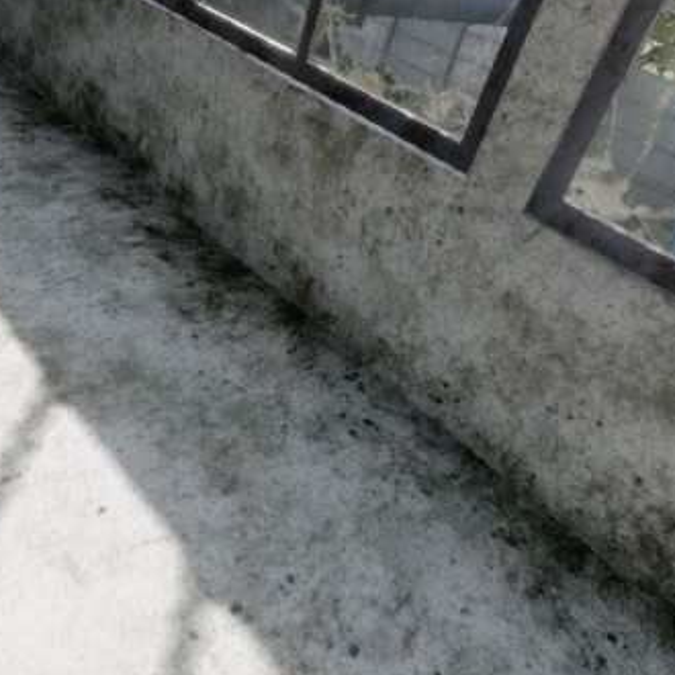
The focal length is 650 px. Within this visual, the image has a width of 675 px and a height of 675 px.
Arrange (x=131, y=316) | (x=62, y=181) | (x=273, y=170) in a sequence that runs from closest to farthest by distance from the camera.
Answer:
(x=131, y=316) → (x=273, y=170) → (x=62, y=181)

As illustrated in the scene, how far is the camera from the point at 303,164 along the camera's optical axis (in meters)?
2.37

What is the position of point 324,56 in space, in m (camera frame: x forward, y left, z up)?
(7.63, 0.17, 3.48)

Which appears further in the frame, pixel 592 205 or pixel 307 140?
pixel 592 205

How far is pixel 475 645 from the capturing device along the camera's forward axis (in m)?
1.75

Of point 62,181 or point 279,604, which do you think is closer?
point 279,604

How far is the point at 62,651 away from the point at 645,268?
1633mm

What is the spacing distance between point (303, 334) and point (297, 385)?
29 centimetres

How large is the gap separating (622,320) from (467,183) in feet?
1.89

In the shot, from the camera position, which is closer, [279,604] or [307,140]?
[279,604]

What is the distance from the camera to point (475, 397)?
2.20 m

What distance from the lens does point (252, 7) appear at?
6.50m

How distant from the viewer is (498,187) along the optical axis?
75.3 inches

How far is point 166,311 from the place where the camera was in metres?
2.35

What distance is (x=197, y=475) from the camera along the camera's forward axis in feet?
6.09

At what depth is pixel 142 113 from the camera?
291 centimetres

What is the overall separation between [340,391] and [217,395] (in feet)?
1.43

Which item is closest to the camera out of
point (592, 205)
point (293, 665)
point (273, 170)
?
point (293, 665)

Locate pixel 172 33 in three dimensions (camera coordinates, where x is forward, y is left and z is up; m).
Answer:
(2.61, 0.71, 1.31)

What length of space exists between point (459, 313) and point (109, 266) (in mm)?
1316

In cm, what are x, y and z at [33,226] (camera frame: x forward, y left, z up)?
(250, 122, 45)

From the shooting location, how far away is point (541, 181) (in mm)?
1851

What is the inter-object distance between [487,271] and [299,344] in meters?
0.76
